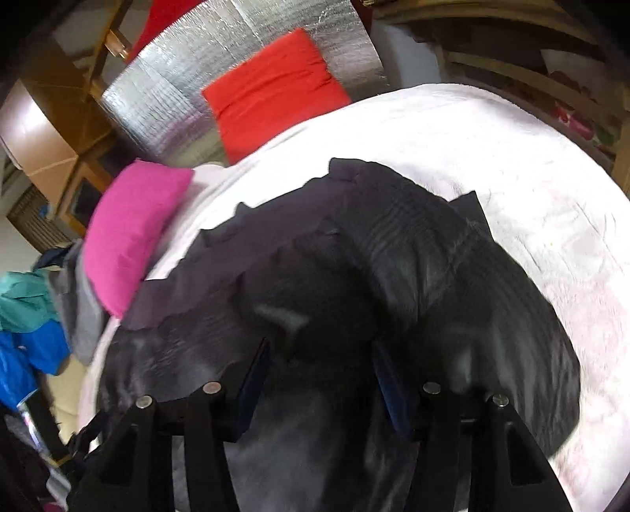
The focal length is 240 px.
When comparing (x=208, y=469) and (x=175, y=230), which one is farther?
(x=175, y=230)

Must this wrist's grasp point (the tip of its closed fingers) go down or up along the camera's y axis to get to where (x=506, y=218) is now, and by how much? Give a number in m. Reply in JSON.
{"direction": "up", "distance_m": 0.100}

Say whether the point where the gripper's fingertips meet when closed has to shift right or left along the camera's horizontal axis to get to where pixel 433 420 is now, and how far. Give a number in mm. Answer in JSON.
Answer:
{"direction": "right", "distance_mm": 33}

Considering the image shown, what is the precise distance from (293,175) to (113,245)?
1.444 ft

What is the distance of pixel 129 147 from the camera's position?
2.264ft

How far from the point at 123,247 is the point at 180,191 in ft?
0.60

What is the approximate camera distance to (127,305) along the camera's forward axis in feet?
1.43

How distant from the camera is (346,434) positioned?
9.6cm

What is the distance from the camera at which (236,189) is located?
456mm

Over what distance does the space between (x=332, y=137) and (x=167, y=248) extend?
0.45 metres

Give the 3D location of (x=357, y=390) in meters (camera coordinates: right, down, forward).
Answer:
(0.019, 0.055, 0.108)

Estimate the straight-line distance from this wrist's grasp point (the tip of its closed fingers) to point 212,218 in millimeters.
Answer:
395

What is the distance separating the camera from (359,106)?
1.606ft

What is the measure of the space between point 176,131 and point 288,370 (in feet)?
3.41

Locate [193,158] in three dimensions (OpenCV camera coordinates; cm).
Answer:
(-54.1, -50.6, 84.8)

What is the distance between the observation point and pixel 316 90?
547mm

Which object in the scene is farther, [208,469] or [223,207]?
[223,207]

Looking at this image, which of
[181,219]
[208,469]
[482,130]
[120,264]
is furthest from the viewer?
[181,219]

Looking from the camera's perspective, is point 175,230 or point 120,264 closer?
point 120,264

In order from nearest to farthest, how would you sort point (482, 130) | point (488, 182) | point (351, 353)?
1. point (351, 353)
2. point (488, 182)
3. point (482, 130)

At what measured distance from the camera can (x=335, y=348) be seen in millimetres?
121

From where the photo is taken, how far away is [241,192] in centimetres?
44.2

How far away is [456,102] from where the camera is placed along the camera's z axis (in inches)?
13.83

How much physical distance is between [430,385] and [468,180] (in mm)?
281

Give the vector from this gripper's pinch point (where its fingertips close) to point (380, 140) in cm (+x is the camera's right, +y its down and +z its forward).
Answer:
(10.5, -27.0, 23.2)

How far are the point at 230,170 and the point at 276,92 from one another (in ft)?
0.96

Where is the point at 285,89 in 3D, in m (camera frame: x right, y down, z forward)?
(-0.099, -0.549, 0.549)
